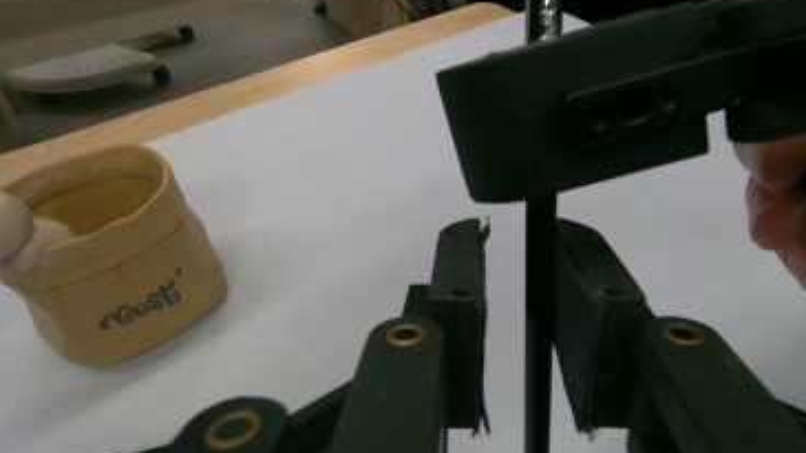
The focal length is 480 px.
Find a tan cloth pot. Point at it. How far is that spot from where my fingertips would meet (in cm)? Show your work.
Where the fingertips would meet: at (508, 263), depth ≈ 11.4 cm
Tan cloth pot: at (122, 283), depth ≈ 20.7 cm
Ahead = object depth - fingertip depth = 20.7 - 11.4 = 9.3 cm
Right of the fingertips ≈ -16.0 cm
Down from the fingertips ≈ 1.5 cm
Total distance = sqrt(ahead^2 + right^2 + down^2) = sqrt(9.3^2 + (-16.0)^2 + 1.5^2) = 18.6 cm
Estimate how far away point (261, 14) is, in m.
2.084
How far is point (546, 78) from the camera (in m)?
0.062
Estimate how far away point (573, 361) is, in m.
0.087
